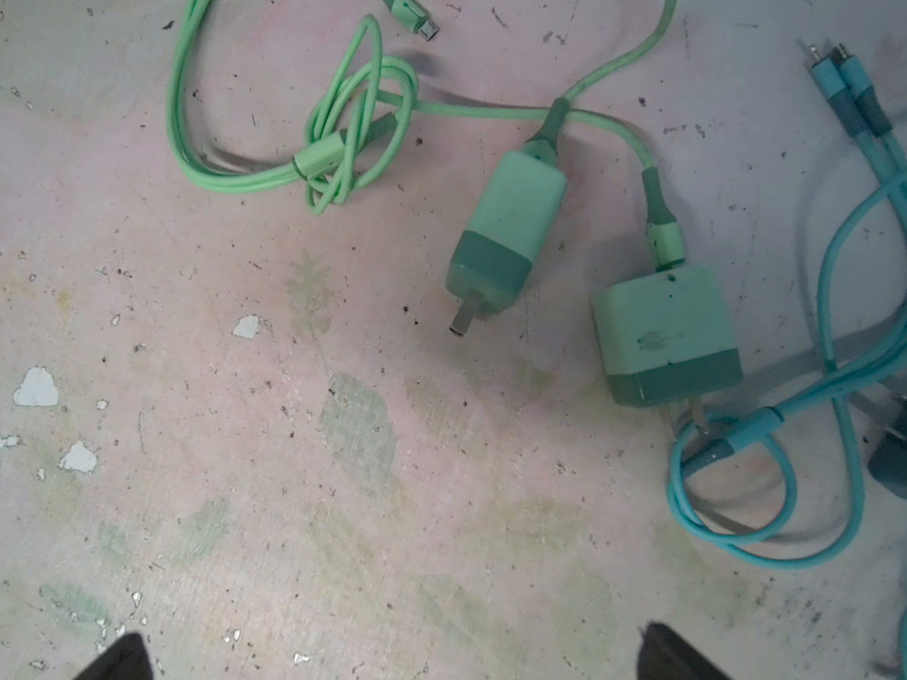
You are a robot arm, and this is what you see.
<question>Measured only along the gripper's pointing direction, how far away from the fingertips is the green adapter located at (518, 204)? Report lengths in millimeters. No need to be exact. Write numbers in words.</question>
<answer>One hundred fifteen millimetres</answer>
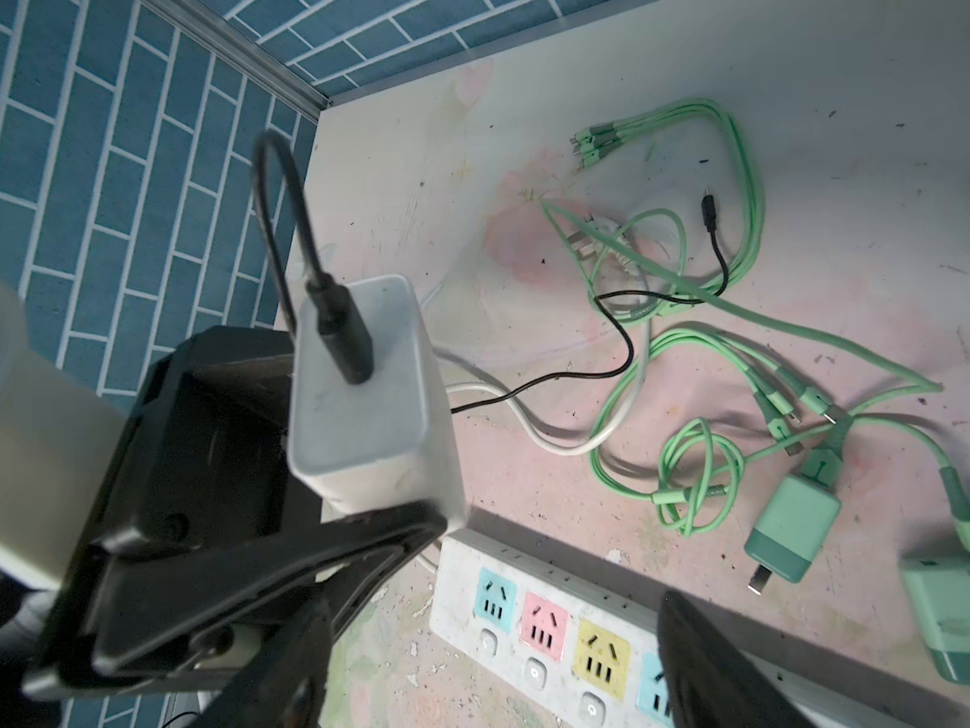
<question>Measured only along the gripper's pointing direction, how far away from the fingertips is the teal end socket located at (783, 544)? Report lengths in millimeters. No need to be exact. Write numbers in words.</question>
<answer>Eighty-seven millimetres</answer>
